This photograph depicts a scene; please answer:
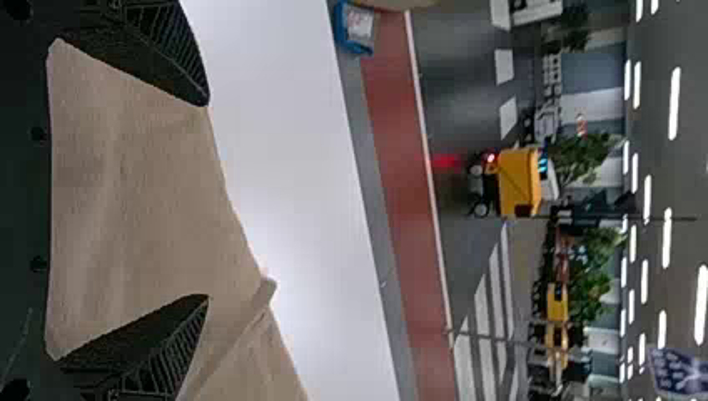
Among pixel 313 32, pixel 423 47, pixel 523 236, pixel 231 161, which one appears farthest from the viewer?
pixel 523 236

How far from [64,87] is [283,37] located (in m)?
0.241

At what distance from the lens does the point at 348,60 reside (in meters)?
2.240

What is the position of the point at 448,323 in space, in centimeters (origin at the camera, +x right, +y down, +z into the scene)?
(94.4, 124.7, 361.8)

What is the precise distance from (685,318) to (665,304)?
1325 mm

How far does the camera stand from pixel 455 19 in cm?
407.2

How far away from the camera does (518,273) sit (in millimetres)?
7054

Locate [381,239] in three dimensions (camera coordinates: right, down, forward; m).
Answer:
(0.198, 0.295, 2.627)

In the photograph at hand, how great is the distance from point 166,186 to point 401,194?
8.673ft

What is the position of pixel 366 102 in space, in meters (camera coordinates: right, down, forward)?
(0.083, -0.648, 2.437)

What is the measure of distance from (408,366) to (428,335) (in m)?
0.433

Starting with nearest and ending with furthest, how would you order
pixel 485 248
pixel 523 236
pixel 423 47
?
pixel 423 47 < pixel 485 248 < pixel 523 236

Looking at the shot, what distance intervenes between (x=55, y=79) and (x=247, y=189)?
179mm

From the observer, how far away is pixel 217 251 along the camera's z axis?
34.0cm

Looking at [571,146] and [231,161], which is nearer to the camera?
[231,161]

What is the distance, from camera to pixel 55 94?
0.242 m

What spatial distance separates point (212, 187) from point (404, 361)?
2873mm

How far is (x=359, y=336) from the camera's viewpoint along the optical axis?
56.9 cm

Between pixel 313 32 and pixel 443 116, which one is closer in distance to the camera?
pixel 313 32

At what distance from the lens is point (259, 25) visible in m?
0.394

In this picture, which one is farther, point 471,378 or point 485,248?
point 485,248

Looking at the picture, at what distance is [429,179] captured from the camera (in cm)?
335.1

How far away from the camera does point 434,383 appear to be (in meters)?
3.314
